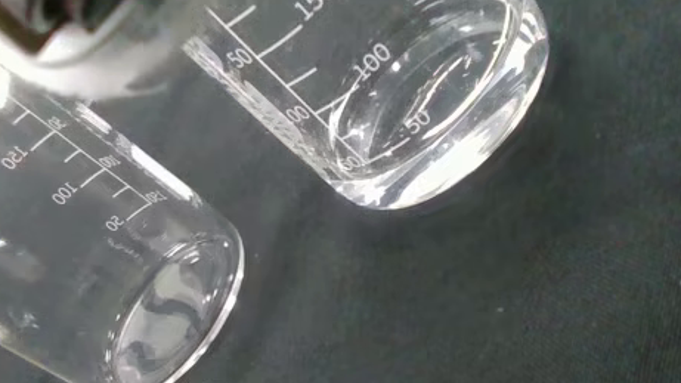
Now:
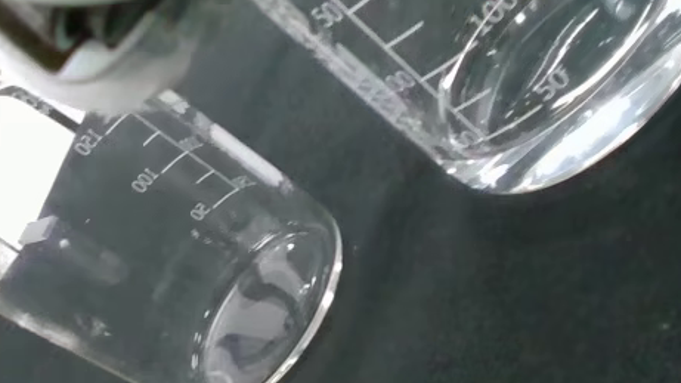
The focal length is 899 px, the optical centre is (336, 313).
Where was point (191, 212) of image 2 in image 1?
[106, 223]
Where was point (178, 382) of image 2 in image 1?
[93, 373]
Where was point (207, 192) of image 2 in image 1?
[125, 203]
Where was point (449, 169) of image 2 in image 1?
[337, 188]
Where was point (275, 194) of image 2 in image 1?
[185, 208]
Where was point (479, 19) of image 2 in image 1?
[360, 68]
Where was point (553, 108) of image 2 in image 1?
[422, 140]
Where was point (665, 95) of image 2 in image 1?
[505, 133]
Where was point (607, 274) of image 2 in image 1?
[460, 271]
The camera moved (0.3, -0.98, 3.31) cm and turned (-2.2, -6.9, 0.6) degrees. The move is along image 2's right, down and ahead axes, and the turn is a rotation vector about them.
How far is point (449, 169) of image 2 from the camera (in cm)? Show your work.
Same point in image 1: (337, 188)
Lens distortion: small
Corrected for the turn = (337, 188) rotated by (2.2, 6.9, -0.6) degrees = (445, 151)
Disparity in y = 151 - 169 = -18 px
Pixels from centre = 151 - 313 = -162 px
Depth = (focal length × move down - pixels from centre × move ahead) / disparity = (899 × (-0.98) - (-162) × 3.31) / (-18) = (-881.02 - (-536.22)) / (-18) = -344.8 / (-18) = 19.2 cm
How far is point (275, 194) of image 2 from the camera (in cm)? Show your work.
Same point in image 1: (185, 208)
Lens distortion: small
Corrected for the turn = (185, 208) rotated by (2.2, 6.9, -0.6) degrees = (293, 175)
Disparity in y = 175 - 194 = -19 px
Pixels from centre = 175 - 313 = -138 px
Depth = (focal length × move down - pixels from centre × move ahead) / disparity = (899 × (-0.98) - (-138) × 3.31) / (-19) = (-881.02 - (-456.78)) / (-19) = -424.24 / (-19) = 22.3 cm
